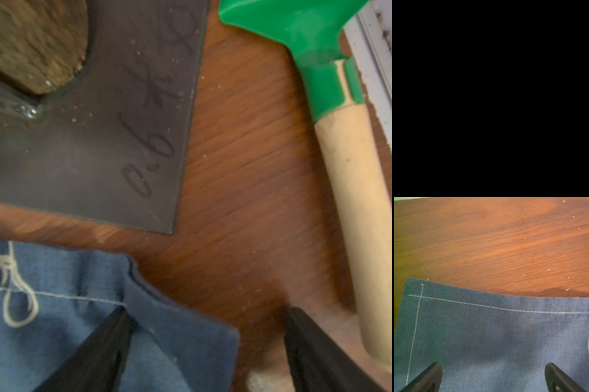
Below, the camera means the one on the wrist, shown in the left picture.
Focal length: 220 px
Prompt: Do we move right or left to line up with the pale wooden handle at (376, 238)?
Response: right

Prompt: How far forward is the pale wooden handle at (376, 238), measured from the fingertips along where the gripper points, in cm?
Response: 0.6 centimetres

